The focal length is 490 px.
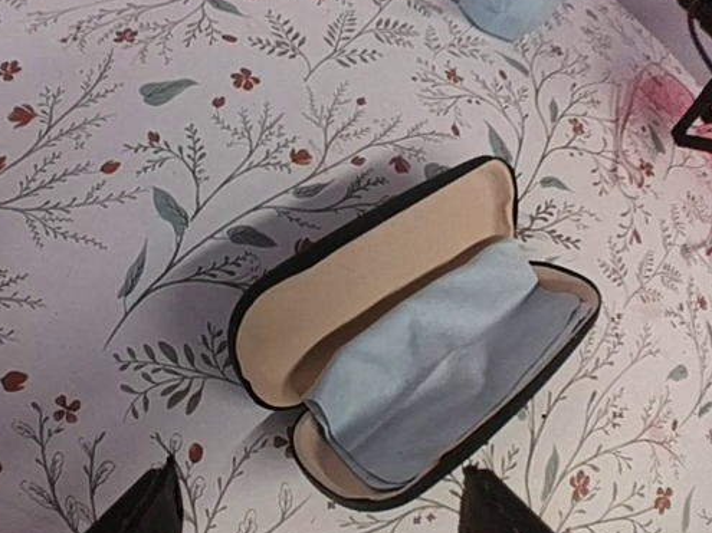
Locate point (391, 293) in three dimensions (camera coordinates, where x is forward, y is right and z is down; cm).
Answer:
(21.7, 1.6, 1.2)

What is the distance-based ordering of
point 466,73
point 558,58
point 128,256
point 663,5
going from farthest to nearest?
point 663,5 > point 558,58 > point 466,73 > point 128,256

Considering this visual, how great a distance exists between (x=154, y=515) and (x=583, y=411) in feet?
0.75

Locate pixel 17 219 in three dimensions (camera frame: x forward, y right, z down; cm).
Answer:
(18.9, -15.6, -2.1)

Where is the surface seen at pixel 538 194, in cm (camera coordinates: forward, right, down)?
(29.1, 11.5, -4.4)

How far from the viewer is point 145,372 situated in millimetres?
184

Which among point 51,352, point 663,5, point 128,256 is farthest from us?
point 663,5

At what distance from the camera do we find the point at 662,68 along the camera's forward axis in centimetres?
44.5

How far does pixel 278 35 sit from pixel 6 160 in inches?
6.99

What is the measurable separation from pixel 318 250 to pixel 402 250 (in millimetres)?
43

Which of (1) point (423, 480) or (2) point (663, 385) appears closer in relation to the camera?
(1) point (423, 480)

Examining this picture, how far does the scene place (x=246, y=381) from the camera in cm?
17.0

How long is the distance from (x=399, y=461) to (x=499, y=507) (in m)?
0.09

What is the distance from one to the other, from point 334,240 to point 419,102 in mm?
152

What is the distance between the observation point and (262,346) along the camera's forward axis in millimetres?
173

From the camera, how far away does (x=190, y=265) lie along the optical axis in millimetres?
208

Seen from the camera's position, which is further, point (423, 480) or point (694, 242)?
point (694, 242)

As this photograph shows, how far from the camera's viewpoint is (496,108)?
1.024 ft

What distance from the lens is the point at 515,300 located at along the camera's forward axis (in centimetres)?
23.1

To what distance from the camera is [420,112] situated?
28.8cm

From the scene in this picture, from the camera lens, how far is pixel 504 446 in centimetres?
21.9

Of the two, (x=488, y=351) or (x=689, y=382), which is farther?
(x=689, y=382)
